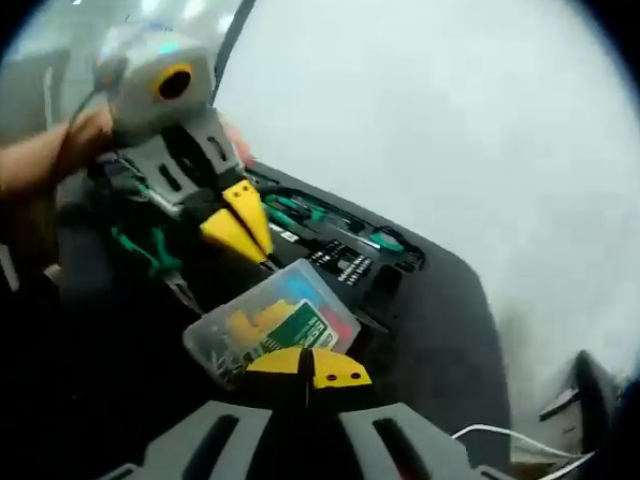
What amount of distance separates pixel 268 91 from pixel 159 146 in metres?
0.76

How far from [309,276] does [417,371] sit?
12.1cm

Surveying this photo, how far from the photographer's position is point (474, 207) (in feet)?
1.64

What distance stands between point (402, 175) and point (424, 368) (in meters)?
0.53

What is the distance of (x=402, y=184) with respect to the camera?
590mm

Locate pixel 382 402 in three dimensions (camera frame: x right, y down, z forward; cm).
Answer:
(2.2, 5.6, 6.1)

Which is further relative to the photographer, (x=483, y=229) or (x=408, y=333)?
(x=483, y=229)

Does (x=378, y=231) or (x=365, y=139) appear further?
(x=365, y=139)

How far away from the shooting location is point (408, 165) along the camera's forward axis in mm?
568

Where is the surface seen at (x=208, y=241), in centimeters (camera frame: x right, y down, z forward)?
(-7.4, 0.0, 13.9)

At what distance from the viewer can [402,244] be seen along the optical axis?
346 millimetres

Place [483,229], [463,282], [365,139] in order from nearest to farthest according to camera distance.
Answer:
[463,282] < [483,229] < [365,139]

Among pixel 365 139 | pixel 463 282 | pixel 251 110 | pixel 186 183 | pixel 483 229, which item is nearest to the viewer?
pixel 186 183

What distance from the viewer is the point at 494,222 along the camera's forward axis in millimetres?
474

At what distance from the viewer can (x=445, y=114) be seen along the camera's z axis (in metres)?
0.48

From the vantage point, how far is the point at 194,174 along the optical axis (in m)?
0.15

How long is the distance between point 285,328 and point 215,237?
0.07 meters

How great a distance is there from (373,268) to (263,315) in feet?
0.53

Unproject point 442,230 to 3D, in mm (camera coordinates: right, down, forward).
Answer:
(339, -28, 560)

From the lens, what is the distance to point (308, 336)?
0.13 m

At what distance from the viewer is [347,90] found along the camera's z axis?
0.58m

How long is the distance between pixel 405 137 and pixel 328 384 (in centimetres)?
63.1

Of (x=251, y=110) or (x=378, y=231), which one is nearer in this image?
(x=378, y=231)
